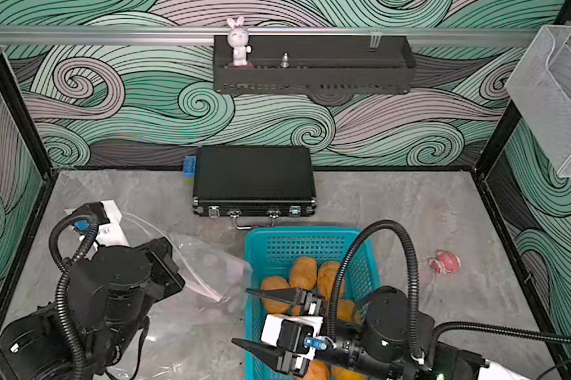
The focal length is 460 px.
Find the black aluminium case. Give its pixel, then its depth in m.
(221, 172), 1.166 m
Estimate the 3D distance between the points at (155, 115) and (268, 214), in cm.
38.2
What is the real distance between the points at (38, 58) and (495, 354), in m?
1.15
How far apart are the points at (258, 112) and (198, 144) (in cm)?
18.3
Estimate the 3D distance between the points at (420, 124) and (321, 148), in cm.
25.6
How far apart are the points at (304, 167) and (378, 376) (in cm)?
70.4
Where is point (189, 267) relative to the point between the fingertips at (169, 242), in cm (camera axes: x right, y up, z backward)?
3.1, -3.2, 2.8
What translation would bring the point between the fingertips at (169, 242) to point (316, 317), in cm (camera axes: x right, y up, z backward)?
19.2, -8.6, 8.5
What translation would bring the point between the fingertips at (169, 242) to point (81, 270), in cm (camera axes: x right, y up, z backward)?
-4.4, -0.9, 22.3
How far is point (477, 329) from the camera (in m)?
0.56
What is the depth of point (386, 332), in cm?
47.6
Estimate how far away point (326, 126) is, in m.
1.19
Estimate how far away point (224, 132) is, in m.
1.20
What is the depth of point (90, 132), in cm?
119.3
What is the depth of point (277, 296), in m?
0.58
